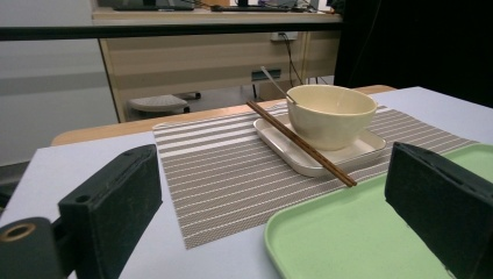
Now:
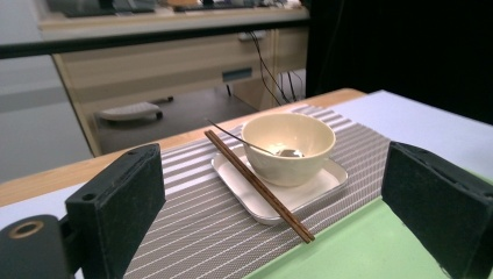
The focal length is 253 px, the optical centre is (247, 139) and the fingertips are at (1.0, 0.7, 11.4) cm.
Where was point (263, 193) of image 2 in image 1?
[305, 148]
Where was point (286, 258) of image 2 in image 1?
[329, 199]
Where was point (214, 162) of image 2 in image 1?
[256, 124]
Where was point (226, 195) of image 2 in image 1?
[267, 152]
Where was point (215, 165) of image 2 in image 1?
[258, 127]
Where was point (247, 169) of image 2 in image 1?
[288, 130]
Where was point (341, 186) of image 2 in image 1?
[380, 151]
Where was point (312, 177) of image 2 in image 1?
[352, 140]
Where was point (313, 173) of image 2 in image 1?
[354, 135]
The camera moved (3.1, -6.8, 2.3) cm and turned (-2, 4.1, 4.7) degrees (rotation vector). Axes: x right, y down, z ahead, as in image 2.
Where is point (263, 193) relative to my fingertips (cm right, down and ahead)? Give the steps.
In image 1: (305, 148)
Lens distortion: small
Without the rotation = (305, 148) rotated by (2, -4.1, -4.7) degrees = (286, 135)
Disparity in y = 135 - 193 = -58 px
Pixels from centre = 135 - 139 = -4 px
Depth = (focal length * move down - pixels from centre * move ahead) / disparity = (253 * (-6.8) - (-4) * 2.3) / (-58) = (-1720.4 - (-9.2)) / (-58) = -1711.2 / (-58) = 29.5 cm
Right of the camera = (x - centre x) * depth / focal length = (263 - 247) * 29.5 / 253 = 1.9 cm
Down from the camera = (y - centre y) * depth / focal length = (193 - 139) * 29.5 / 253 = 6.3 cm
From the fingertips = (right, down, depth) - fingertips = (1.9, 6.3, 29.5) - (1.0, 0.7, 11.4) = (0.9, 5.6, 18.1) cm
Would the fingertips close on that exact spot? no
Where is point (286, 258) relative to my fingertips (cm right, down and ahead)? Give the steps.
In image 1: (329, 199)
Lens distortion: small
Without the rotation = (329, 199) rotated by (2, -4.1, -4.7) degrees = (313, 183)
Disparity in y = 183 - 258 = -75 px
Pixels from centre = 183 - 139 = 44 px
Depth = (focal length * move down - pixels from centre * move ahead) / disparity = (253 * (-6.8) - 44 * 2.3) / (-75) = (-1720.4 - 101.2) / (-75) = -1821.6 / (-75) = 24.3 cm
Right of the camera = (x - centre x) * depth / focal length = (286 - 247) * 24.3 / 253 = 3.7 cm
Down from the camera = (y - centre y) * depth / focal length = (258 - 139) * 24.3 / 253 = 11.4 cm
From the fingertips = (right, down, depth) - fingertips = (3.7, 11.4, 24.3) - (1.0, 0.7, 11.4) = (2.7, 10.7, 12.9) cm
Would the fingertips close on that exact spot? no
